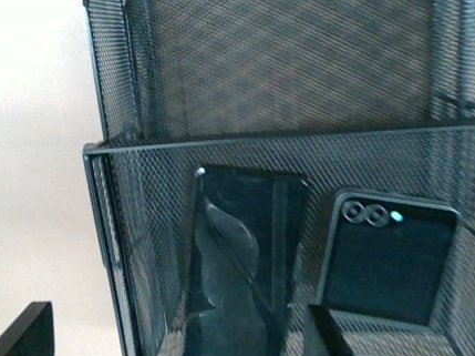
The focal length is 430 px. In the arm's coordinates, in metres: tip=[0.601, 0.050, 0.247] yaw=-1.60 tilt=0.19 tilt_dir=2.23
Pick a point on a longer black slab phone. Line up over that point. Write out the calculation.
Longer black slab phone: pixel (238, 274)
Where the gripper would land: (216, 214)
Error right in the picture ≈ 0.013 m
Error up in the picture ≈ -0.043 m
Picture right, in the arm's axes = (cos(yaw), sin(yaw)) = (cos(-1.60), sin(-1.60)) = (-0.029, -1.000)
Picture up, in the arm's axes = (-sin(yaw), cos(yaw)) = (1.000, -0.029)
Move = error right × picture right + error up × picture up = 0.013 × (-0.029, -1.000) + (-0.043) × (1.000, -0.029) = (-0.043, -0.012) m
Goal = tip + move = (0.601, 0.050) + (-0.043, -0.012) = (0.558, 0.038) m
Length of the move = √((-0.043)² + (-0.012)²) = 0.045 m
Lined up before the move (within 0.02 m)? 0.045 ≥ 0.02, so no
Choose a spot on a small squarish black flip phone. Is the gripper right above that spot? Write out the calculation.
Small squarish black flip phone: pixel (388, 257)
Where the gripper would land: (216, 214)
Error right in the picture ≈ 0.104 m
Error up in the picture ≈ -0.023 m
Picture right, in the arm's axes = (cos(yaw), sin(yaw)) = (cos(-1.60), sin(-1.60)) = (-0.029, -1.000)
Picture up, in the arm's axes = (-sin(yaw), cos(yaw)) = (1.000, -0.029)
Move = error right × picture right + error up × picture up = 0.104 × (-0.029, -1.000) + (-0.023) × (1.000, -0.029) = (-0.026, -0.103) m
Goal = tip + move = (0.601, 0.050) + (-0.026, -0.103) = (0.575, -0.053) m
Length of the move = √((-0.026)² + (-0.103)²) = 0.106 m
Lined up (within 0.02 m)? 0.106 ≥ 0.02, so no
